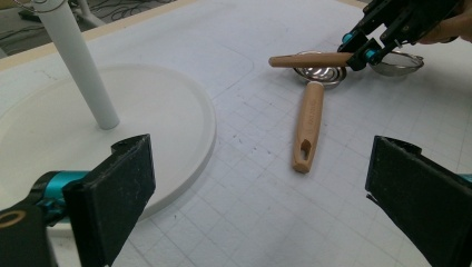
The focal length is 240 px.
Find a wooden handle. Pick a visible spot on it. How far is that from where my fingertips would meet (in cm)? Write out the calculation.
Where the fingertips would meet: pixel (258, 146), depth ~ 11.2 cm
Wooden handle: pixel (307, 134), depth ~ 23.2 cm
Ahead = object depth - fingertip depth = 23.2 - 11.2 = 12.0 cm
Right of the fingertips ~ 5.9 cm
Down from the fingertips ~ -0.5 cm
Straight-line distance = sqrt(ahead**2 + right**2 + down**2) = sqrt(12.0**2 + 5.9**2 + (-0.5)**2) = 13.4 cm
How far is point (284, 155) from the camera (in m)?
0.234
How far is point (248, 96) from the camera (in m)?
0.291
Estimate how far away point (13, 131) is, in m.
0.219
